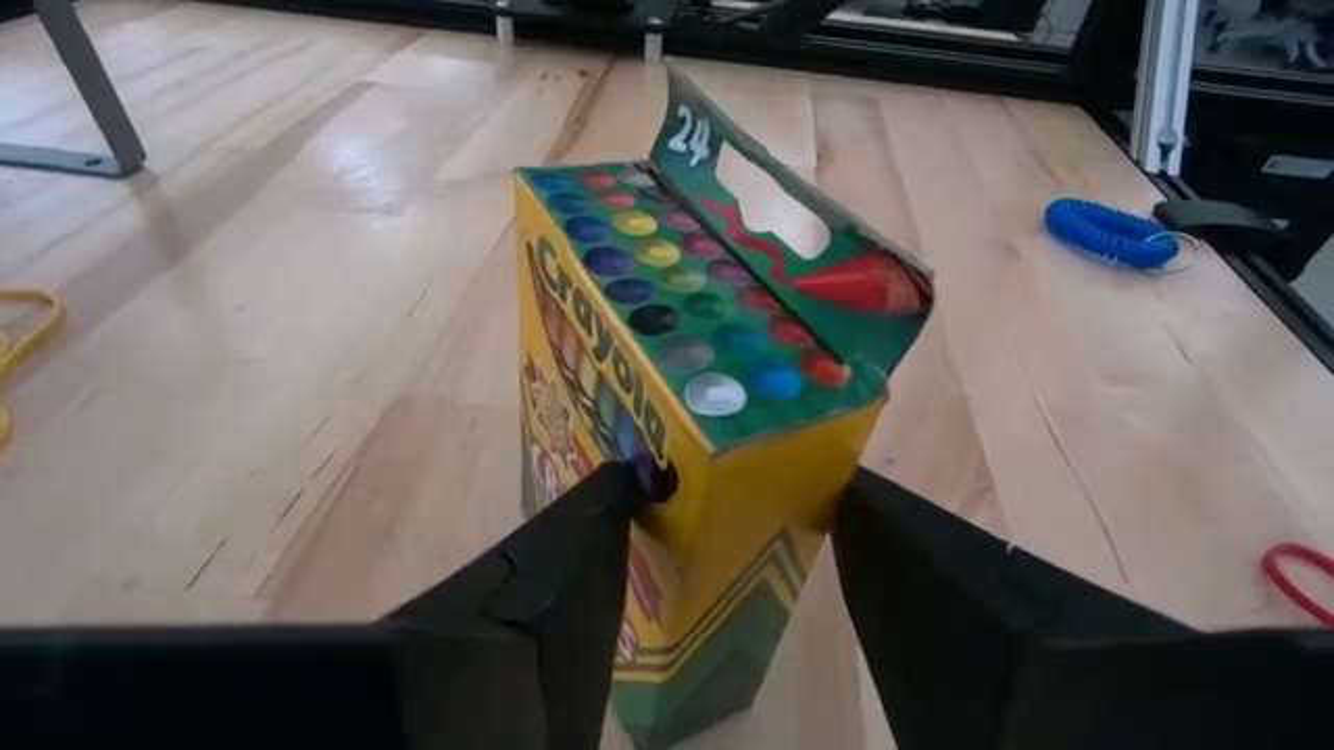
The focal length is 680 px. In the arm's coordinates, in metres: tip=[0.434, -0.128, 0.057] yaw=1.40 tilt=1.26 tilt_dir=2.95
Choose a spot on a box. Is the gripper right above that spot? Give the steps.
Box: at (715, 342)
Where the gripper would land: (734, 499)
Gap right in the image: about -0.006 m
Gap up in the image: about 0.001 m
Image right, in the arm's axes = (cos(yaw), sin(yaw)) = (cos(1.40), sin(1.40)) = (0.170, 0.985)
Image up, in the arm's axes = (-sin(yaw), cos(yaw)) = (-0.985, 0.170)
Move = gap right * image right + gap up * image up = -0.006 * (0.170, 0.985) + 0.001 * (-0.985, 0.170) = (-0.002, -0.006) m
Goal = tip + move = (0.434, -0.128) + (-0.002, -0.006) = (0.432, -0.134) m
Distance to move = sqrt((-0.002)^2 + (-0.006)^2) = 0.006 m
Lined up (within 0.02 m)? 0.006 < 0.02, so yes
